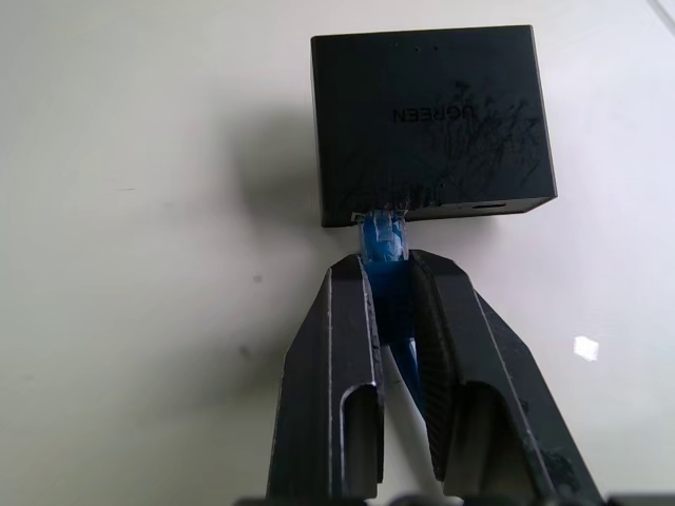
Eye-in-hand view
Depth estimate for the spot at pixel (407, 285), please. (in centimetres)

9.4

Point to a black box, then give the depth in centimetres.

(432, 122), 9.0 cm

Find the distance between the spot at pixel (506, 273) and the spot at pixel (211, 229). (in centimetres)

7.9

